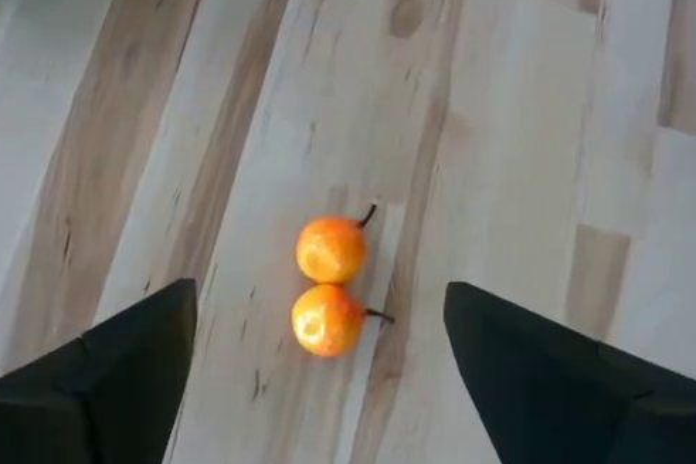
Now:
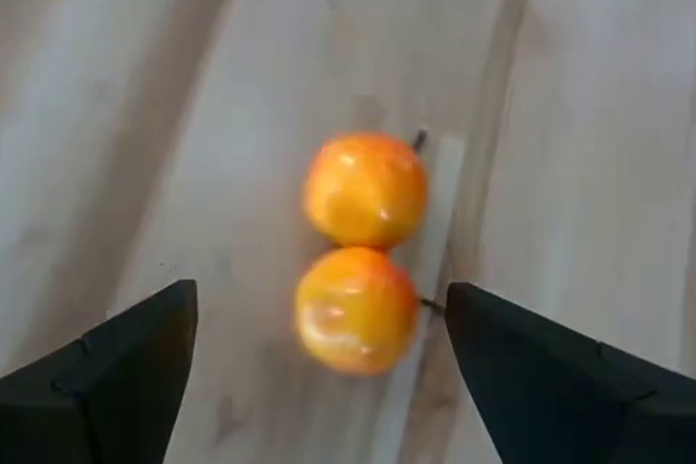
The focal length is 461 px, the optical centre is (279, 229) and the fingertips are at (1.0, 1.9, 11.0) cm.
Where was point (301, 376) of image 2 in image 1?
[300, 359]
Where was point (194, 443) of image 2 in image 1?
[233, 401]
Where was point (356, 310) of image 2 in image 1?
[325, 321]
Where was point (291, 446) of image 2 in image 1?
[296, 402]
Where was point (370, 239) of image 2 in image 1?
[332, 280]
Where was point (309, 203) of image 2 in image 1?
[299, 260]
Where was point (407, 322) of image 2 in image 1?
[357, 327]
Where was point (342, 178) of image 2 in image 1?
[314, 246]
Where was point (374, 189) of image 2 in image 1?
[332, 253]
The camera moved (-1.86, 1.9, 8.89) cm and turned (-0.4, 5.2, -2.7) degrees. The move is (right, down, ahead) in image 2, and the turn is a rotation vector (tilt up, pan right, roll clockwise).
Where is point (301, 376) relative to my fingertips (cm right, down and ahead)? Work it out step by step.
In image 1: (300, 359)
Lens distortion: small
With the camera's turn undone = (300, 359) rotated by (0.4, -5.2, 2.7) degrees = (252, 355)
Shift in x = 252 - 301 = -49 px
Pixels from centre = 252 - 279 = -27 px
Depth = (focal length * move right - pixels from centre * move ahead) / shift = (461 * (-1.86) - (-27) * 8.89) / (-49) = (-857.46 - (-240.03)) / (-49) = -617.43 / (-49) = 12.6 cm
Right of the camera = (x - centre x) * depth / focal length = (301 - 279) * 12.6 / 461 = 0.6 cm
Down from the camera = (y - centre y) * depth / focal length = (376 - 229) * 12.6 / 461 = 4.0 cm
From the fingertips = (right, down, depth) - fingertips = (0.6, 4.0, 12.6) - (1.0, 1.9, 11.0) = (-0.4, 2.1, 1.6) cm
Between the fingers? no
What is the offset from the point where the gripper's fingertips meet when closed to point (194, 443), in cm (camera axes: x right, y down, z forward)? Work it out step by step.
In image 1: (233, 401)
Lens distortion: small
With the camera's turn undone = (233, 401) rotated by (0.4, -5.2, 2.7) degrees = (182, 396)
Shift in y = 396 - 443 = -47 px
Pixels from centre = 396 - 229 = 167 px
Depth = (focal length * move down - pixels from centre * move ahead) / shift = (461 * 1.9 - 167 * 8.89) / (-47) = (875.9 - 1484.63) / (-47) = -608.73 / (-47) = 13.0 cm
Right of the camera = (x - centre x) * depth / focal length = (194 - 279) * 13.0 / 461 = -2.4 cm
Down from the camera = (y - centre y) * depth / focal length = (443 - 229) * 13.0 / 461 = 6.0 cm
From the fingertips = (right, down, depth) - fingertips = (-2.4, 6.0, 13.0) - (1.0, 1.9, 11.0) = (-3.4, 4.1, 2.0) cm
Between the fingers? no
